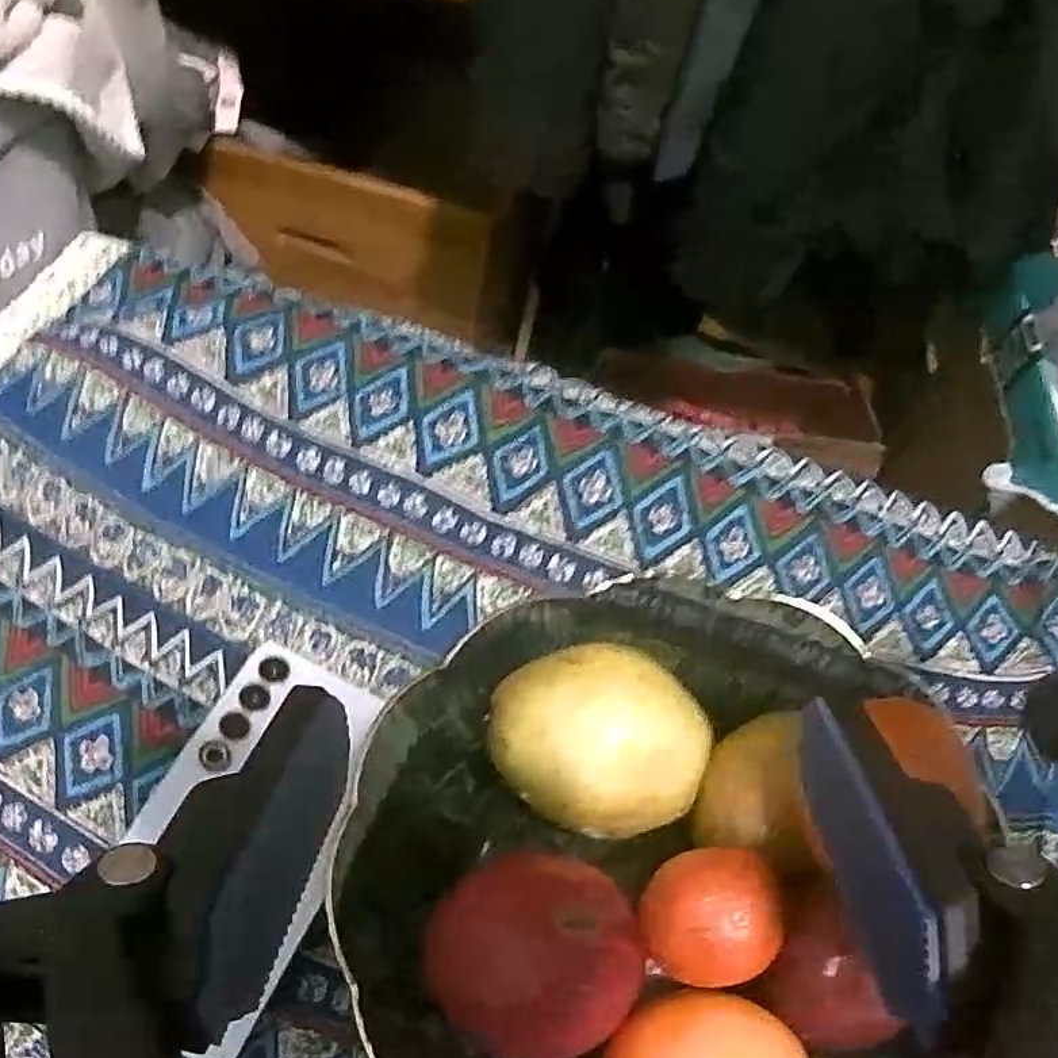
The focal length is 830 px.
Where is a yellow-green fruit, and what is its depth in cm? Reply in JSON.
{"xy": [595, 742], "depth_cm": 26.8}
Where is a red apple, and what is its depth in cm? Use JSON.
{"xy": [535, 958], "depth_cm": 21.3}
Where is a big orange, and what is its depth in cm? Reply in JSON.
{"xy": [927, 748], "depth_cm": 22.5}
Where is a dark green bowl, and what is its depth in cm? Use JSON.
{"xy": [656, 609], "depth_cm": 33.4}
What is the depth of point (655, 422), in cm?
40.5
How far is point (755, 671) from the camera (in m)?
0.335
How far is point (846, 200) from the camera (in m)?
0.612
